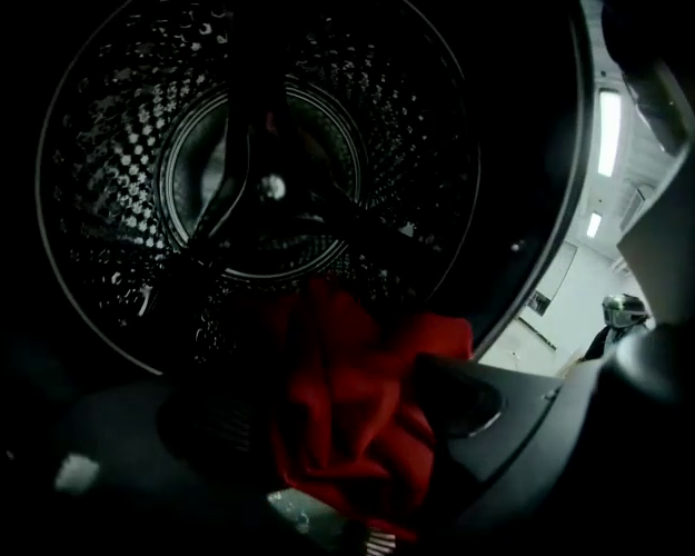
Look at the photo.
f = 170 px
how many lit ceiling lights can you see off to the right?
Two.
Say how far the spot at pixel (272, 190) is from the drum at (261, 185). No need to be exact. Tell me briefly.
roughly 31 millimetres
From the camera, how far is the spot at pixel (272, 190)? No need to be exact. Tell me briefly.
369 millimetres or so.
If I'm looking through this camera, how far away is the spot at pixel (336, 187)? No need to be exact. Tell me briefly.
Its depth is about 427 millimetres.
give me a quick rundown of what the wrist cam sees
The camera is looking into a dark, perforated metal drum like a washing machine's, with a three-armed shape at the back. A crumpled red cloth is in front of it, near the bottom of the view. Off to the right is a bright room with white walls and ceiling lights.
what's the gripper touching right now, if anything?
A red cloth, it seems.
what depth is the drum at (261, 185) at
No need to be exact. Tell me briefly.
The depth is 346 millimetres.
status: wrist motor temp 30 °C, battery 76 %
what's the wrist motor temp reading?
The wrist motor temp is 30 °C.
